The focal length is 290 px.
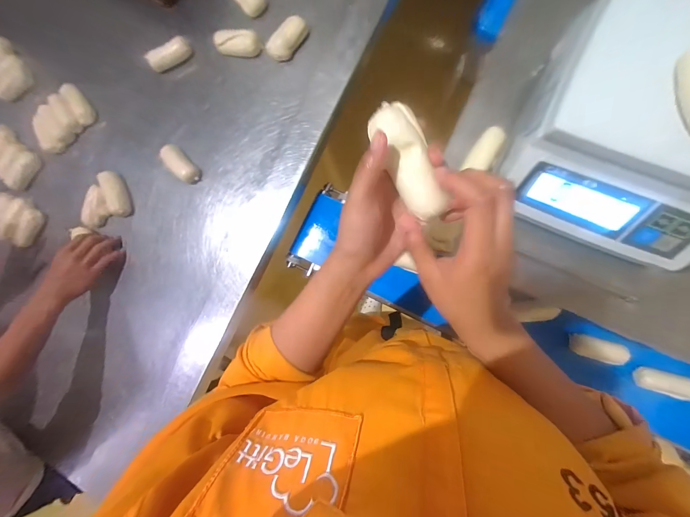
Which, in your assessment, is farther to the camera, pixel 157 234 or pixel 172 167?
pixel 157 234

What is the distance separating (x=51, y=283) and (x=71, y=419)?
15.48 inches

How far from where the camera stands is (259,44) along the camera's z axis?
57.5cm

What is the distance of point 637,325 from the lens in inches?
16.07

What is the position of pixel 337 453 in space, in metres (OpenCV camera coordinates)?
(-0.005, 0.128, 0.190)

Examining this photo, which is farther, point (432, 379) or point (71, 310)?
point (71, 310)

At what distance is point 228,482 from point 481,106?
0.53 meters

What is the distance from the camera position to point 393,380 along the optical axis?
0.793 feet

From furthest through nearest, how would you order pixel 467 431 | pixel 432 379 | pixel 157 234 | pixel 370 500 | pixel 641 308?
pixel 157 234, pixel 641 308, pixel 432 379, pixel 467 431, pixel 370 500

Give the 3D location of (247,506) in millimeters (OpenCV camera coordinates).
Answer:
(-57, 145, 170)

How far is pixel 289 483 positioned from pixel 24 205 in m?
0.92

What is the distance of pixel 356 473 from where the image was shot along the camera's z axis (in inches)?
7.07

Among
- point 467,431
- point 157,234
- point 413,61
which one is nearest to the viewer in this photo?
point 467,431

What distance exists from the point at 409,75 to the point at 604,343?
1.03 metres

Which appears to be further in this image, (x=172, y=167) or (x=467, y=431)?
(x=172, y=167)

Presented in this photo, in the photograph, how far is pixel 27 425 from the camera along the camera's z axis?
0.64m

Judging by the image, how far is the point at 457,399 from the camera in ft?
0.75

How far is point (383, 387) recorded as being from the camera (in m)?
0.23

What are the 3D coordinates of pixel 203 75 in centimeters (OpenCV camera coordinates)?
(-30.9, -39.9, 63.5)

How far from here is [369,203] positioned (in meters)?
0.24

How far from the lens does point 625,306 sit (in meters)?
0.41

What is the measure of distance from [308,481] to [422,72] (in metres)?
1.30

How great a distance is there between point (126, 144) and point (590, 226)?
2.745ft
